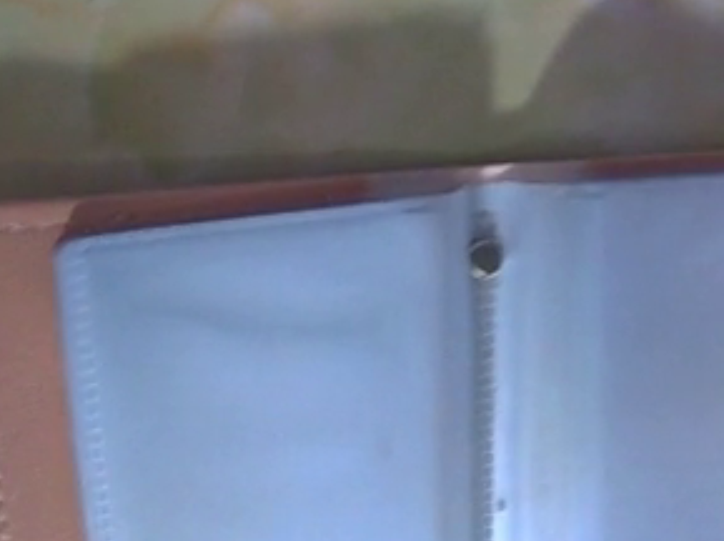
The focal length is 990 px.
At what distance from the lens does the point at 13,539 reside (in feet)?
0.466

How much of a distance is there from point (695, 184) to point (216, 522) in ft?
0.330

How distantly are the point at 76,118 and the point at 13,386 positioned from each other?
0.036m

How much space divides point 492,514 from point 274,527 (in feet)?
0.134

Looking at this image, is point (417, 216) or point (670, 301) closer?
point (417, 216)

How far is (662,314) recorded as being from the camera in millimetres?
176

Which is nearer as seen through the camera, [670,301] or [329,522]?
[329,522]

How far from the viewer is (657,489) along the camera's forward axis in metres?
0.183

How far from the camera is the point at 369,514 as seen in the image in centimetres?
15.6

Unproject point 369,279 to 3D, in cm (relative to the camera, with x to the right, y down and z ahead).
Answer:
(0.2, 0.1, 14.8)

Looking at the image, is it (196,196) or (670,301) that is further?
(670,301)

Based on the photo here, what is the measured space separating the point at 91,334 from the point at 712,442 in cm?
12.1

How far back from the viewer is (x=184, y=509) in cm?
14.3

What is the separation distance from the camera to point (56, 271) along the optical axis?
0.437 feet

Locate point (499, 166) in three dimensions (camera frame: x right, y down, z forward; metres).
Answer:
(0.024, -0.018, 0.166)

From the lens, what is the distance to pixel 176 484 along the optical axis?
0.467 ft

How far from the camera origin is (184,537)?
14.4cm

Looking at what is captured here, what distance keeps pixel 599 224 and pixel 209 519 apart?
0.256ft

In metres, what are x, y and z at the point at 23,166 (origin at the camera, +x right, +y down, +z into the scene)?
(-0.043, -0.013, 0.136)

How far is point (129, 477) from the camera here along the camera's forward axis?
0.459ft

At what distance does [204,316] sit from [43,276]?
0.067 ft
